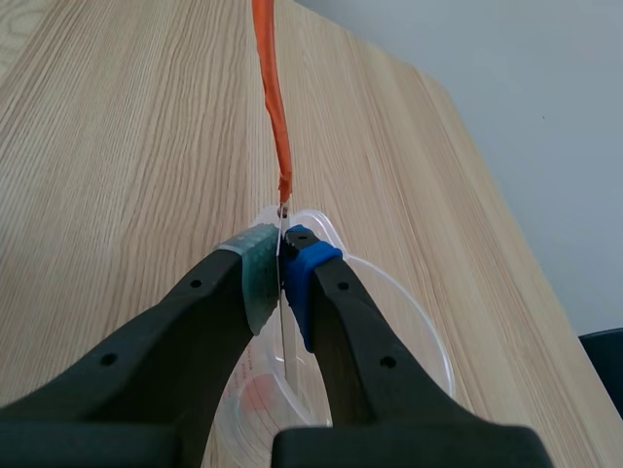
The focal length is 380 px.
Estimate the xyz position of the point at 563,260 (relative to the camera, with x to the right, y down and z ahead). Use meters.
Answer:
(0.574, 0.067, 0.881)

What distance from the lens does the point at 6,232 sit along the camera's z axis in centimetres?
19.3

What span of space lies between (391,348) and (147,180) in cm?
23.4

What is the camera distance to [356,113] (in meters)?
0.47

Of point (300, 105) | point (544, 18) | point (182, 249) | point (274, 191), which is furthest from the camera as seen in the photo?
point (544, 18)

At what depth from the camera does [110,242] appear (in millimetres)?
219

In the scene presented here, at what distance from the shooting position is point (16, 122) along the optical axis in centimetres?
23.0

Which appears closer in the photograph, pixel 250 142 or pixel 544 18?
pixel 250 142

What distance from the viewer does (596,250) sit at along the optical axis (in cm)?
83.7

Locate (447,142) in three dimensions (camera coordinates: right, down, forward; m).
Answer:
(0.190, -0.131, 0.558)

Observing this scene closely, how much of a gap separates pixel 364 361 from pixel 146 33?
0.39m

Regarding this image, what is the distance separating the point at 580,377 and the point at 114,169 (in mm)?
464

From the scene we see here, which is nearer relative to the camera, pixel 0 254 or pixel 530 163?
pixel 0 254

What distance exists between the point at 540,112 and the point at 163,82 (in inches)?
30.55

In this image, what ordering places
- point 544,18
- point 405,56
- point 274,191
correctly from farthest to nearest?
point 405,56 > point 544,18 > point 274,191

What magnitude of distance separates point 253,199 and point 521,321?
0.30 m

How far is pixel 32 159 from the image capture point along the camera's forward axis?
0.730 ft

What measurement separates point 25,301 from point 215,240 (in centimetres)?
10.8

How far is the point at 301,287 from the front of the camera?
0.10m

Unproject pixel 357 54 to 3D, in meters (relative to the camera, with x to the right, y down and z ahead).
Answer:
(0.061, -0.272, 0.580)

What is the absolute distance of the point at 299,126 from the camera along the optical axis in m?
0.39

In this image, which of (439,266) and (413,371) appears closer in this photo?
(413,371)

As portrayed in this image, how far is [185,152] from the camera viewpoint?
0.943ft
